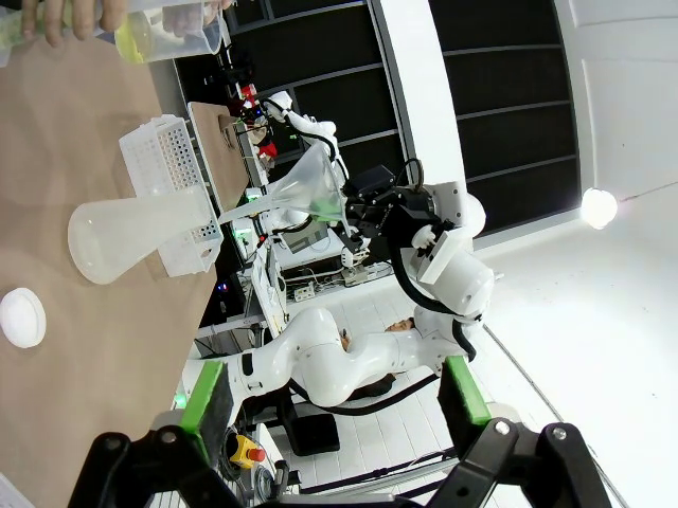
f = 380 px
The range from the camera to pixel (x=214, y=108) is 2.05 m.
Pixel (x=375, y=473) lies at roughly 1.38 m from the camera.
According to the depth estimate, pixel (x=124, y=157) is 0.57 m from the camera.
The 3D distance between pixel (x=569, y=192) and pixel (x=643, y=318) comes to 2.53 m.
